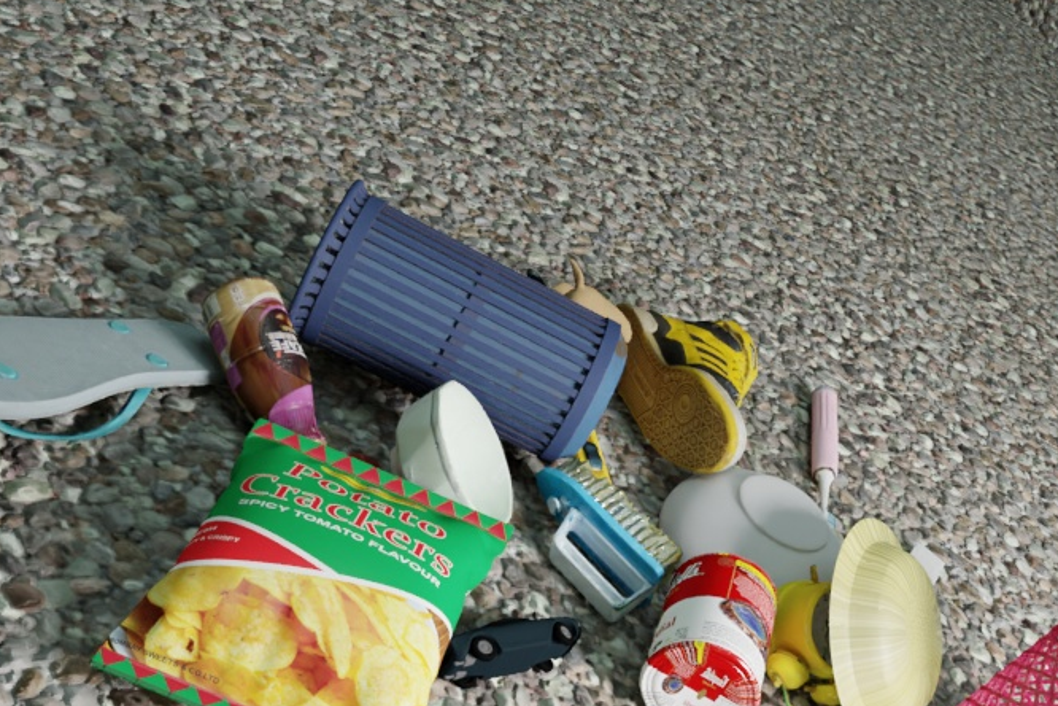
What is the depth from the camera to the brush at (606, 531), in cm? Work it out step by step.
Edges: (535, 477), (651, 594)
Actual span parallel to the image plane ≈ 12.9 cm
Apparent span = √((651 − 535)² + (594 − 477)²) = 165 px
Focal length ≈ 1460 px
Depth = focal length × actual span ÷ apparent span = 1460 × 12.9 ÷ 165 = 114.1 cm
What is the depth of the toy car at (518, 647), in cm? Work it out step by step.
Edges: (442, 661), (581, 635)
Actual span parallel to the image plane ≈ 9.8 cm
Apparent span = √((581 − 442)² + (661 − 635)²) = 141 px
Depth = focal length × actual span ÷ apparent span = 1460 × 9.8 ÷ 141 = 101.5 cm
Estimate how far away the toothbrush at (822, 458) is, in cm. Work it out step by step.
Edges: (824, 386), (824, 515)
Actual span parallel to the image plane ≈ 12.5 cm
Apparent span = 515 − 386 = 129 px
Depth = focal length × actual span ÷ apparent span = 1460 × 12.5 ÷ 129 = 141.5 cm
